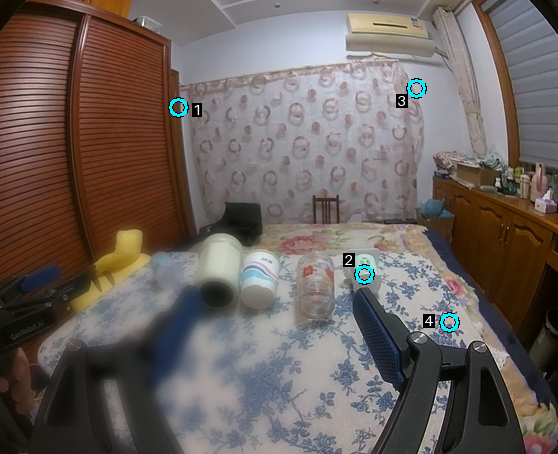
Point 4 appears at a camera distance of 25 cm.
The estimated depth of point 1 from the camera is 194 cm.
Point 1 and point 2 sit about 232 cm from each other.
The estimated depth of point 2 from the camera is 34 cm.
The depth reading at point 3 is 163 cm.
